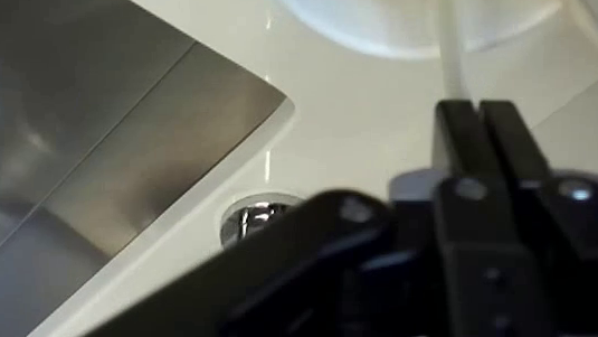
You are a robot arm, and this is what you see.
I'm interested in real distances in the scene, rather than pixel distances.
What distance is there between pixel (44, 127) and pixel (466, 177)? 0.532 m
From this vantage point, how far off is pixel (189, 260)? 0.455 m
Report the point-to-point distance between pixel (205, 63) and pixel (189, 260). 0.160 m
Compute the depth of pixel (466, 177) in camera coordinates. 0.131 m
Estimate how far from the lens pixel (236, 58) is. 0.354 m
